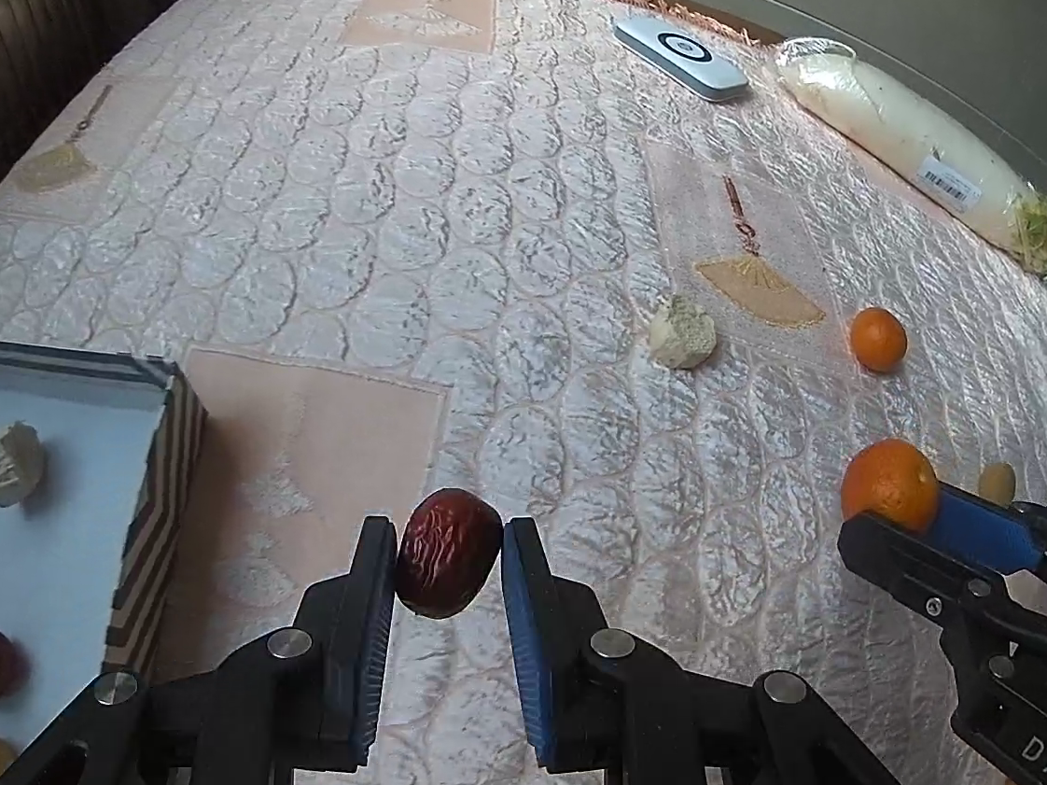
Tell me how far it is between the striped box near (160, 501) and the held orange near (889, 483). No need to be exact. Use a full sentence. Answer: As the crow flies, the striped box near (160, 501) to the held orange near (889, 483) is 8 inches.
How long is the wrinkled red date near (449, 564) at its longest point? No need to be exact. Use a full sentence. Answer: The longest side of the wrinkled red date near (449, 564) is approximately 1 inch.
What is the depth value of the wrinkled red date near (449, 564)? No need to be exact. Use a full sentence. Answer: The distance from the camera to the wrinkled red date near (449, 564) is 4 inches.
